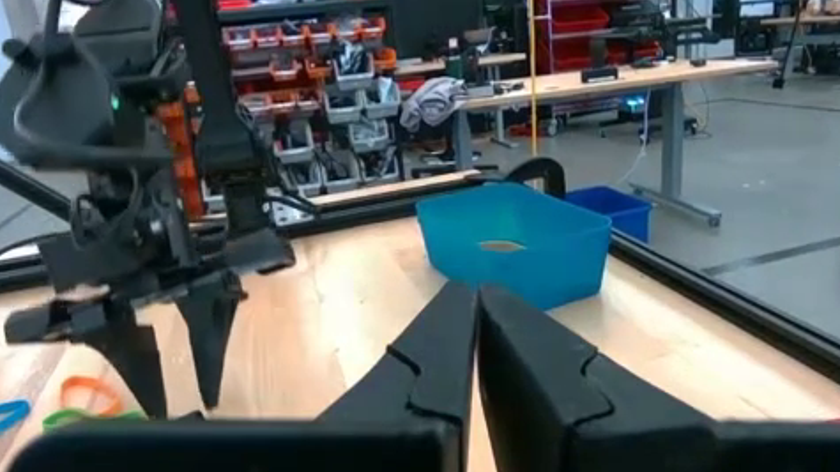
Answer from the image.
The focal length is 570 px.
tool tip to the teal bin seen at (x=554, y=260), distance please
15.5 inches.
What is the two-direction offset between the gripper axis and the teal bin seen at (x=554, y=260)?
Right by 4.3 inches and down by 6.3 inches.
